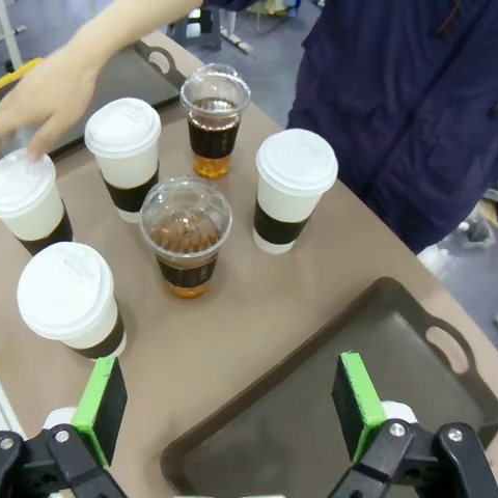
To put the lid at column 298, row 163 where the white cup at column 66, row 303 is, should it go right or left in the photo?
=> left
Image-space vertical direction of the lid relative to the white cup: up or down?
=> up
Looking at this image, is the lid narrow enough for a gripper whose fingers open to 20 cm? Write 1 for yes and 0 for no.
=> 1
